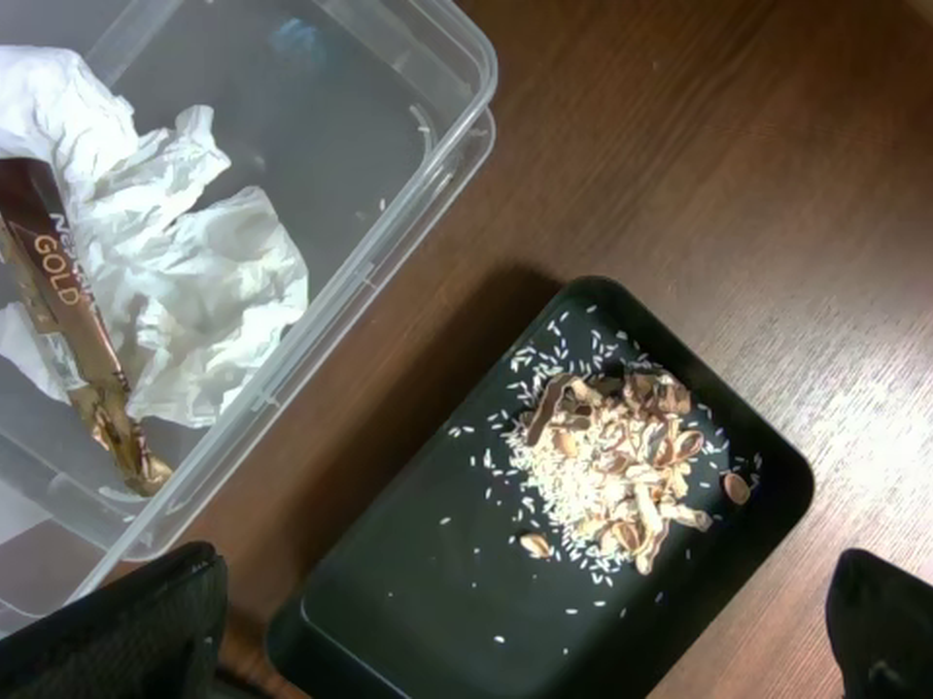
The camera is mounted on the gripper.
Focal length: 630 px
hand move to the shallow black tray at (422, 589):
60 millimetres left / 211 millimetres down / 205 millimetres forward
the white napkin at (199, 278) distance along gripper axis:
236 millimetres
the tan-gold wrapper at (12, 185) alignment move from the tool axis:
227 millimetres left / 22 millimetres up
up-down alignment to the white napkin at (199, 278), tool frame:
31 millimetres down
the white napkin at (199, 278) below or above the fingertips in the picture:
Above
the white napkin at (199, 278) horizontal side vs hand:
Left
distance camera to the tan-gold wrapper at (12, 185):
276 millimetres
